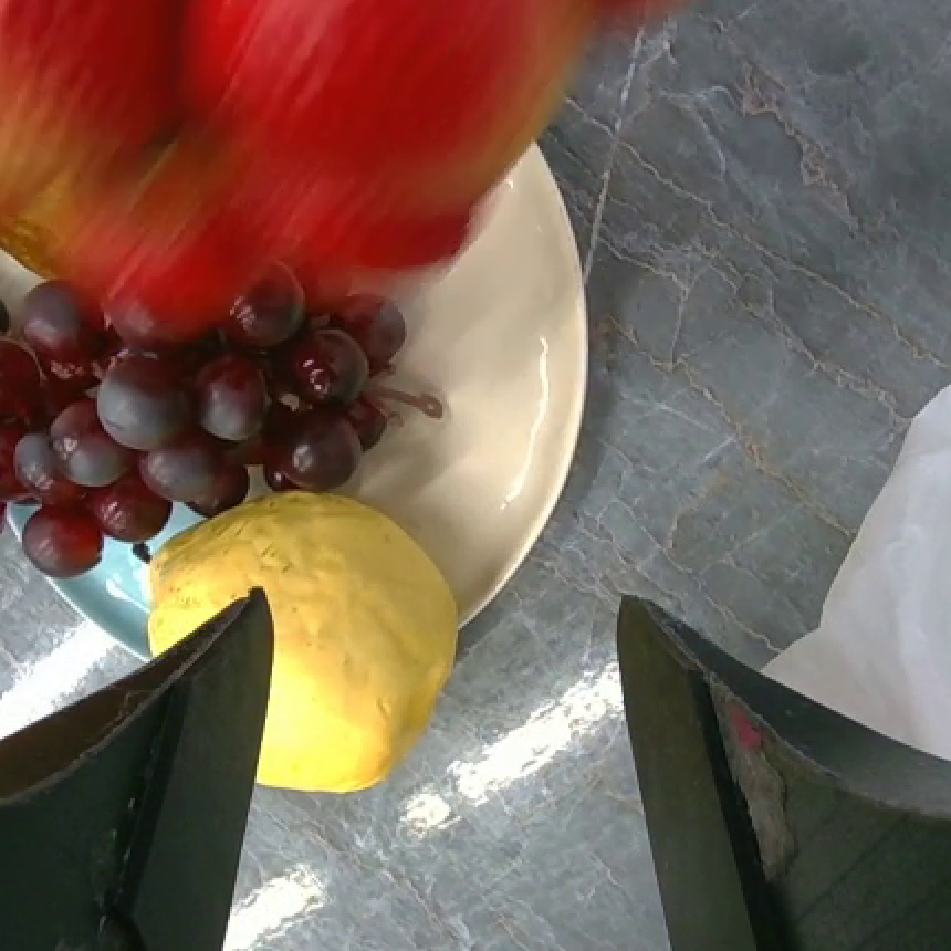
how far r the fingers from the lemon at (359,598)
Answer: Something like 59 millimeters.
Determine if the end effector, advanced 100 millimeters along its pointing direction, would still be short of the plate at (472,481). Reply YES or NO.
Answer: NO
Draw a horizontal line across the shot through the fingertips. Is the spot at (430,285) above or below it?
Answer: The spot at (430,285) appears above the fingertips in the shot.
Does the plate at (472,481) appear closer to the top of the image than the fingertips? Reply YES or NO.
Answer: YES.
